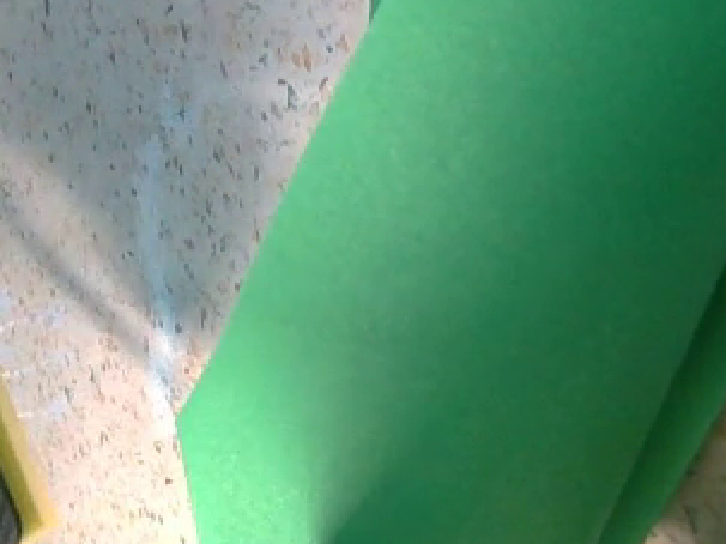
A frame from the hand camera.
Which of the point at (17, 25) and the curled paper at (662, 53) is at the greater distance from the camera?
point at (17, 25)
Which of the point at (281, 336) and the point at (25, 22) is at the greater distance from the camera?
point at (25, 22)
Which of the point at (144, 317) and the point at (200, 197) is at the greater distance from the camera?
point at (144, 317)
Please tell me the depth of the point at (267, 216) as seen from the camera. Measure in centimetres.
15.2
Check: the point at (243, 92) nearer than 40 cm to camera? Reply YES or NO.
YES.
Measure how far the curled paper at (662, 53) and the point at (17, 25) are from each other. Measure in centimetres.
21.1
